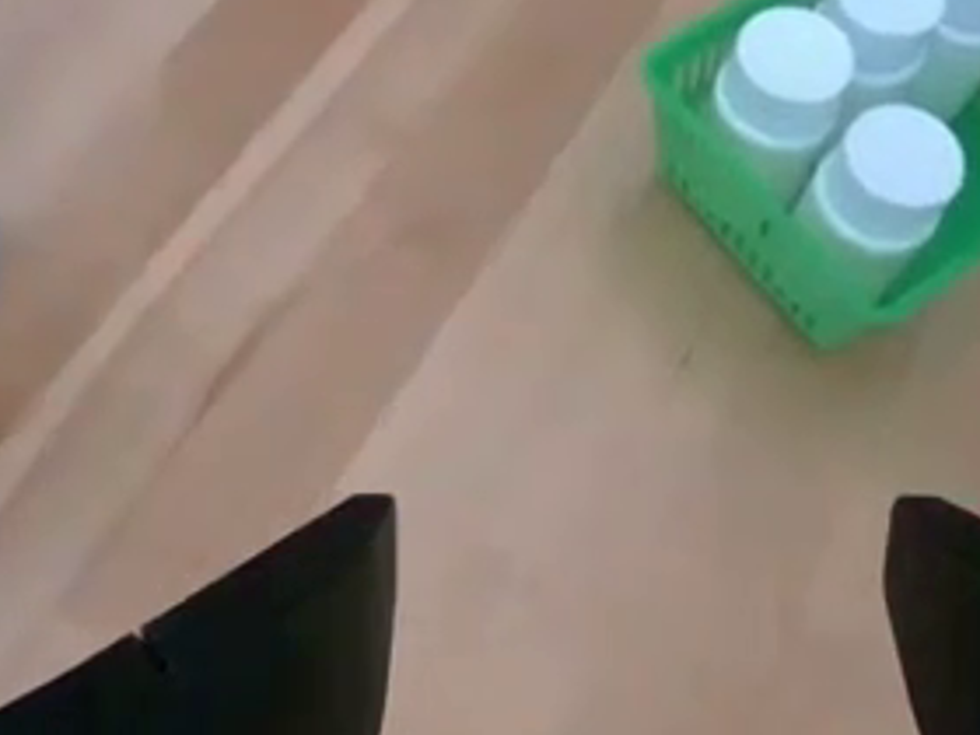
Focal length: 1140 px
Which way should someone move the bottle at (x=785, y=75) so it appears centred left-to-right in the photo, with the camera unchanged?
left

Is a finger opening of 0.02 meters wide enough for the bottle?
No.

